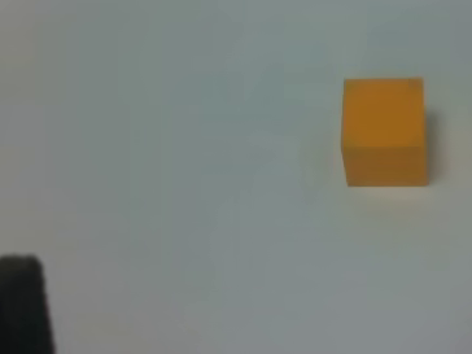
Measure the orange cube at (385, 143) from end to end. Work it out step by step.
Real size ~ 5.3 cm
Endpoints: (385, 79), (385, 186)
Size in the image = 186 - 79 = 107 px
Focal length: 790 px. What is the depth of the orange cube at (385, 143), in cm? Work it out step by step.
Distance from the camera = focal length * real size / size in the image = 790 * 5.3 / 107 = 39.1 cm
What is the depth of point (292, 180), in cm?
40.9
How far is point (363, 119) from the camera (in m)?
0.387
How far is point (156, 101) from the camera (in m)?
0.453
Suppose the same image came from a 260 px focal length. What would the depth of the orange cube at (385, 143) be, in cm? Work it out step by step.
Distance from the camera = focal length * real size / size in the image = 260 * 5.3 / 107 = 12.9 cm
